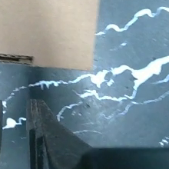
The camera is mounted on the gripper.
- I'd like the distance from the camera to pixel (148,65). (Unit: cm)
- Approximately 21.9 cm.
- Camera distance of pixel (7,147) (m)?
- Estimated at 0.215 m.
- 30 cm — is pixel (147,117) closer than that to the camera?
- yes
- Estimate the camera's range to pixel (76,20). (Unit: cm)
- Estimated at 15.6 cm.
